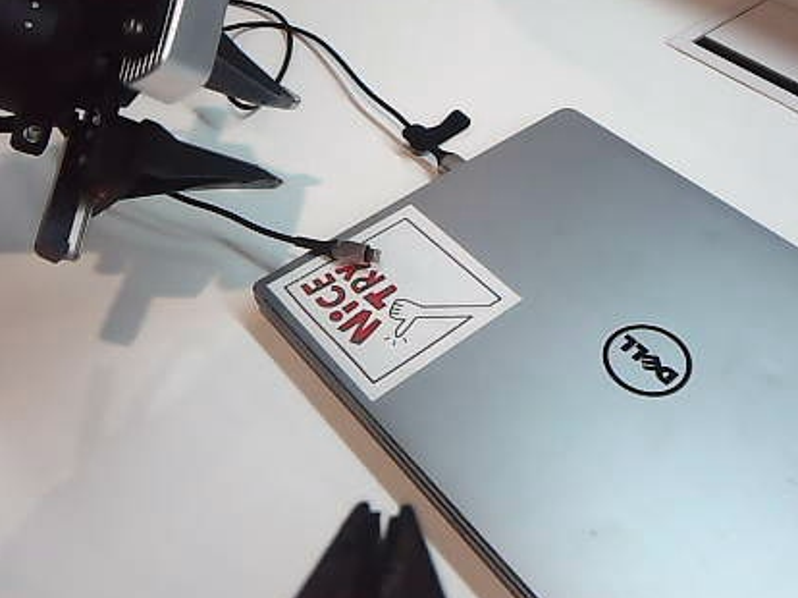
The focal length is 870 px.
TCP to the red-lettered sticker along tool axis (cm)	26.5
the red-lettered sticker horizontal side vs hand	left
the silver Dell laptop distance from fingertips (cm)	30.2
